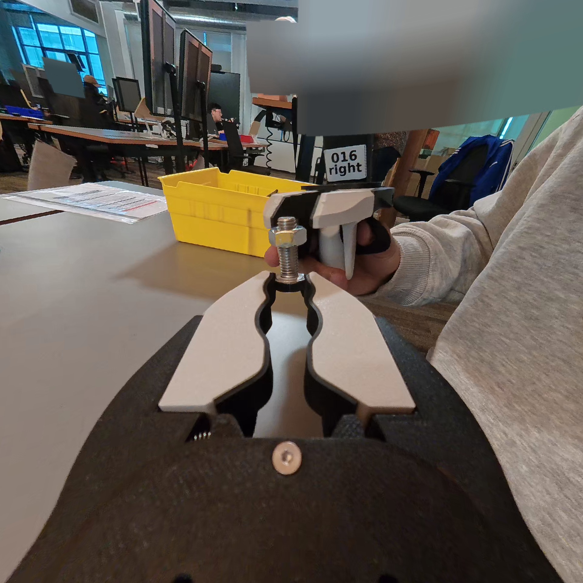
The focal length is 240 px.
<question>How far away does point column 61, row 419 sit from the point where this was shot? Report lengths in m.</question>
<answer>About 0.164m.</answer>
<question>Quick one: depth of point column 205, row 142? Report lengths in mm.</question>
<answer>The depth is 1315mm.</answer>
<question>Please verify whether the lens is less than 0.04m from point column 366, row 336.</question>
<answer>no</answer>
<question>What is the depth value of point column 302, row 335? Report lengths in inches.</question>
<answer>Depth: 10.5in.</answer>
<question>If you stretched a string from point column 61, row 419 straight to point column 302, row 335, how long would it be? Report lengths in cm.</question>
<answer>That's roughly 20.0cm.</answer>
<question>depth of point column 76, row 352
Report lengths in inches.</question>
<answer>Roughly 8.3in from the viewpoint.</answer>
